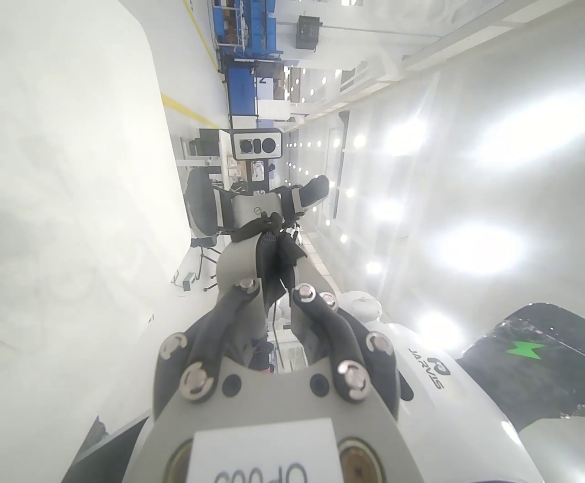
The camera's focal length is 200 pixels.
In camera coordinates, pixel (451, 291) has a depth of 3.794 metres.
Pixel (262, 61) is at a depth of 5.017 metres.
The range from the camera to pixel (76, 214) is 0.286 metres.
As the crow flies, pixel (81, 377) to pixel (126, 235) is 0.228 metres.
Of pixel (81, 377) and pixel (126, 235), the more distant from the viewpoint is pixel (126, 235).
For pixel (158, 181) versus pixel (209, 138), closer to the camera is pixel (158, 181).
